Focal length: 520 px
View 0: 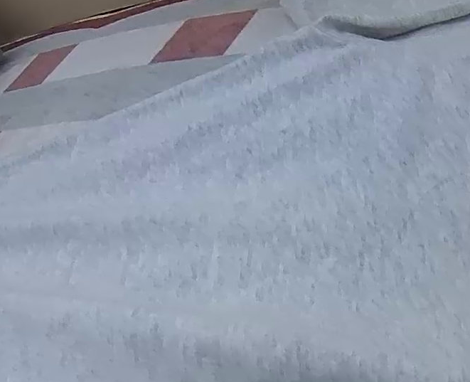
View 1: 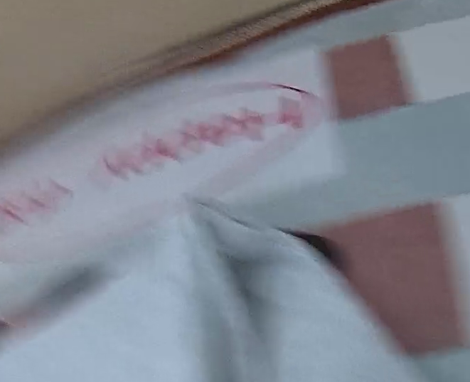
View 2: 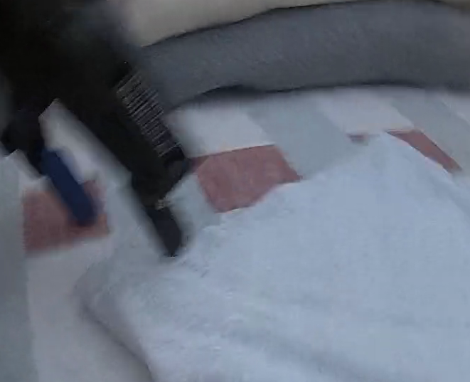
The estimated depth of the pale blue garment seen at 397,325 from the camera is 10.2 inches.
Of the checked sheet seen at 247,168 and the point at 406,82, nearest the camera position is the checked sheet seen at 247,168.
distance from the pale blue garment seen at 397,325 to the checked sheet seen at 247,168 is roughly 6.3 inches
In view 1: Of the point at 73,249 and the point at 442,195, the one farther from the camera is the point at 73,249.
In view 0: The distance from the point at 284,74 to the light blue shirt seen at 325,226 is 4.3 inches.
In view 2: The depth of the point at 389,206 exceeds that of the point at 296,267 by 2.0 inches.
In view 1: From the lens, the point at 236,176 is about 11.9 inches away.
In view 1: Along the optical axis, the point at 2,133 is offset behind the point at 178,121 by 4.8 inches.
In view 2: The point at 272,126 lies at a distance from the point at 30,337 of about 10.1 inches.
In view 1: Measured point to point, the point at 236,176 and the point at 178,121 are 3.1 inches apart.
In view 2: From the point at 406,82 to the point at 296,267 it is 11.1 inches.
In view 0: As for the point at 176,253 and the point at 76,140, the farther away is the point at 76,140.
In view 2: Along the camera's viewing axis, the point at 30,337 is 9.6 inches out.
